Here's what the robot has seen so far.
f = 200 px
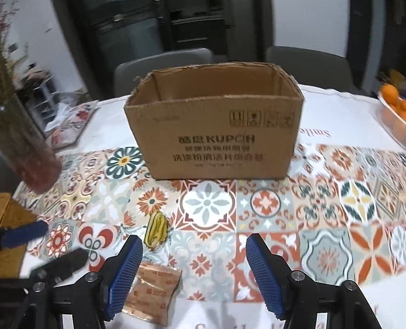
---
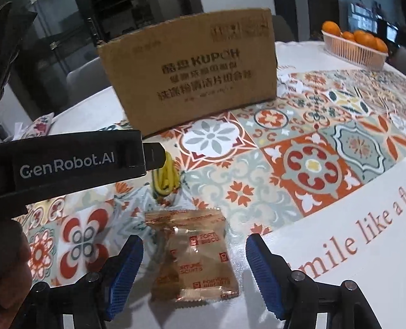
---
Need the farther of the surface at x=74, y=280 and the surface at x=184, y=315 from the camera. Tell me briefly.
Probably the surface at x=74, y=280.

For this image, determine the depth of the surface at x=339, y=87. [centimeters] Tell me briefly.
31.2 cm from the camera.

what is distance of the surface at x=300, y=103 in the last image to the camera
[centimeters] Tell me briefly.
Around 28.3 cm.

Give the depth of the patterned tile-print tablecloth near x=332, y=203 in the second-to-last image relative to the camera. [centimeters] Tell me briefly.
Looks like 26.7 cm.

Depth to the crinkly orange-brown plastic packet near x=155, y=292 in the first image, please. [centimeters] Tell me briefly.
18.6 cm or so.

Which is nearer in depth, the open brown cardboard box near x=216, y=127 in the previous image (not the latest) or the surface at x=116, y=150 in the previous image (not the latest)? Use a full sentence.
The open brown cardboard box near x=216, y=127 in the previous image (not the latest) is nearer.

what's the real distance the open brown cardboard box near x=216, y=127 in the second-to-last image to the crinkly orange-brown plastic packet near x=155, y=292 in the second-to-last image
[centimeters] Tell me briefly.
Approximately 21.5 cm.

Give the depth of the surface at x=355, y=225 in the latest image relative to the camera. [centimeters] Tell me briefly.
Close to 13.8 cm.

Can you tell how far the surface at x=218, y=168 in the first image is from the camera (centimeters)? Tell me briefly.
30.4 cm or so.

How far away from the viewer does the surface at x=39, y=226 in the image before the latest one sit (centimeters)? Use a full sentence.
The camera is 13.6 cm from the surface at x=39, y=226 in the image before the latest one.

